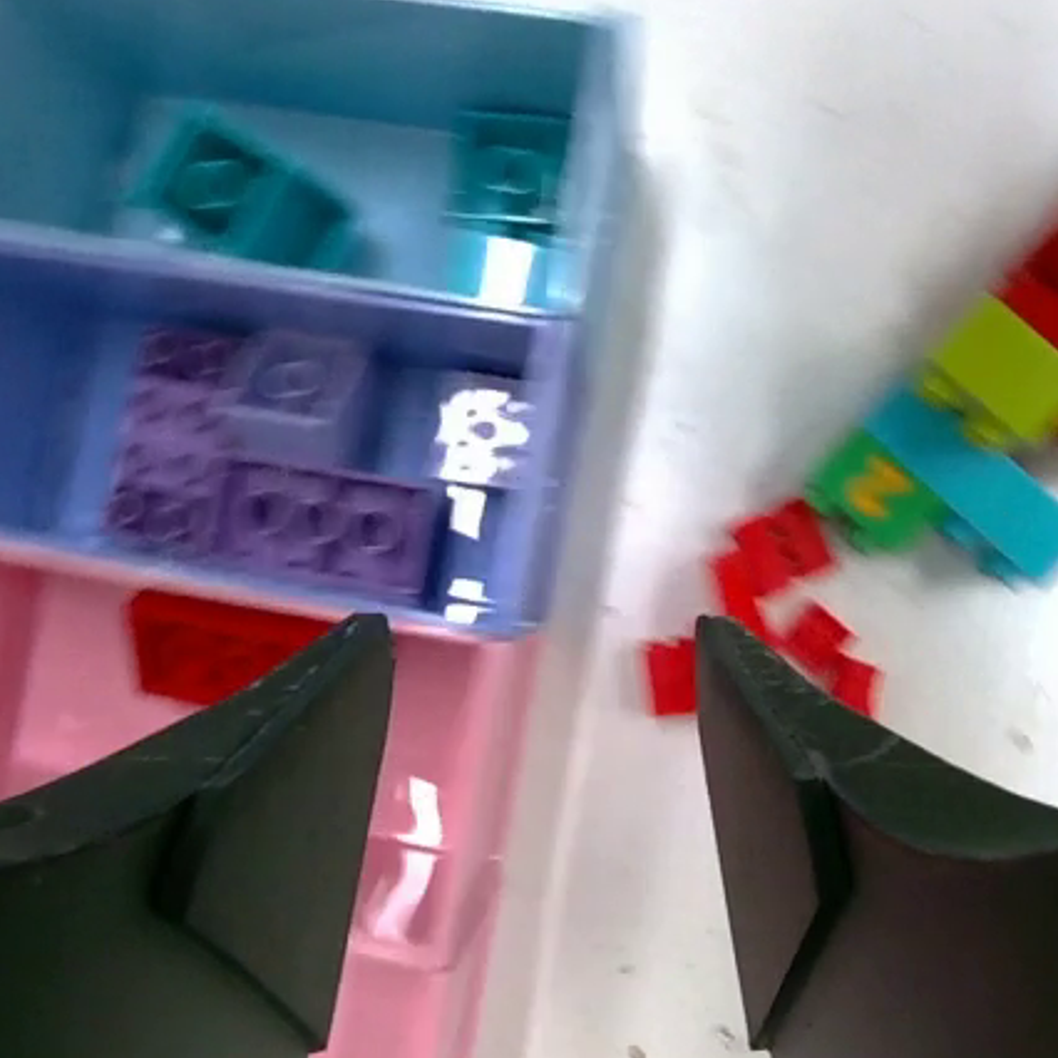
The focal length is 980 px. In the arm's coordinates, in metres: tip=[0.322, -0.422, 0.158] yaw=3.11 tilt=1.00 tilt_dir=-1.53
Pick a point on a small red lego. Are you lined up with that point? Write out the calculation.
Small red lego: at (669, 659)
Spot straight below the gripper: (609, 634)
Offset right in the image ≈ 0.018 m
Offset up in the image ≈ -0.006 m
Image right, in the arm's axes = (cos(yaw), sin(yaw)) = (cos(3.11), sin(3.11)) = (-1.000, 0.032)
Image up, in the arm's axes = (-sin(yaw), cos(yaw)) = (-0.032, -1.000)
Move = offset right × image right + offset up × image up = 0.018 × (-1.000, 0.032) + (-0.006) × (-0.032, -1.000) = (-0.018, 0.007) m
Goal = tip + move = (0.322, -0.422) + (-0.018, 0.007) = (0.304, -0.415) m
Length of the move = √((-0.018)² + 0.007²) = 0.019 m
Lined up (within 0.02 m)? 0.019 < 0.02, so yes
